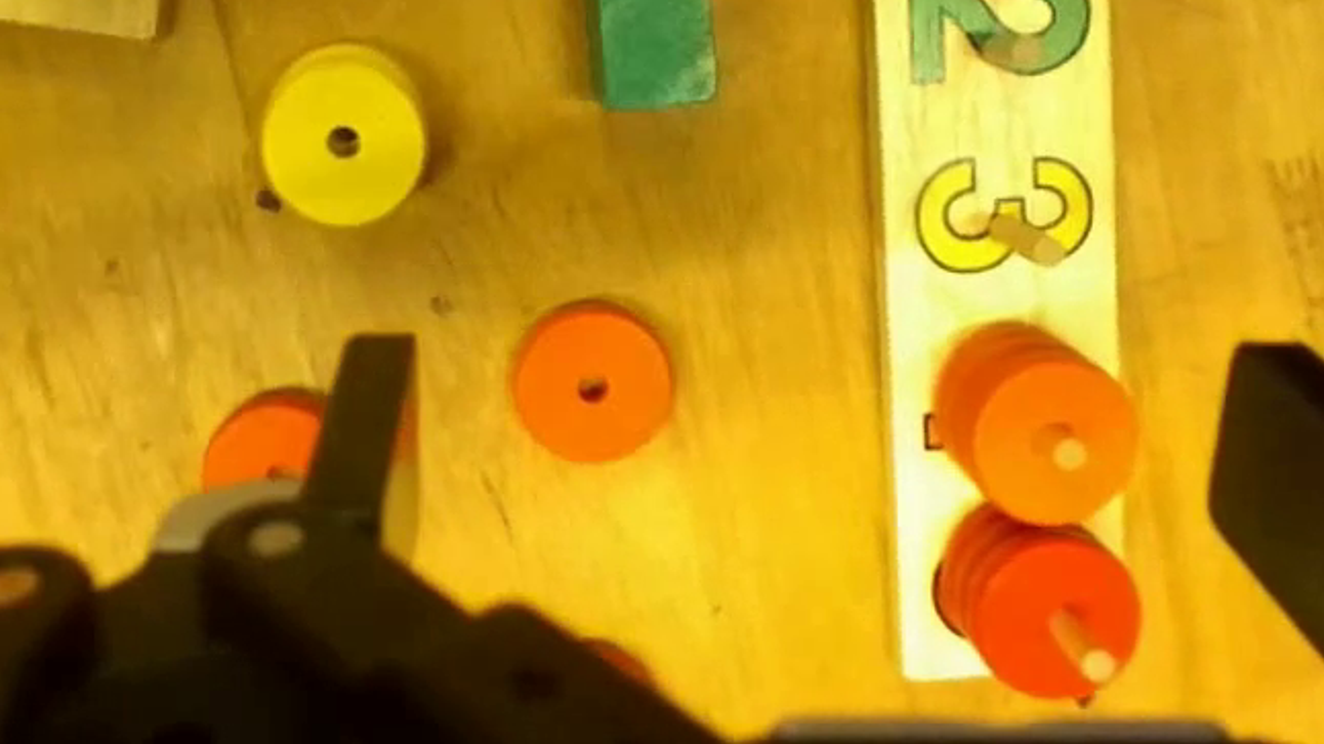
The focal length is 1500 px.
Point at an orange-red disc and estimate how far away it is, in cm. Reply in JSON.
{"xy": [595, 369], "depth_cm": 34.6}
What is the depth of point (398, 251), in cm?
35.2
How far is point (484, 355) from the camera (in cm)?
35.6
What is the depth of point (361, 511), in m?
0.123
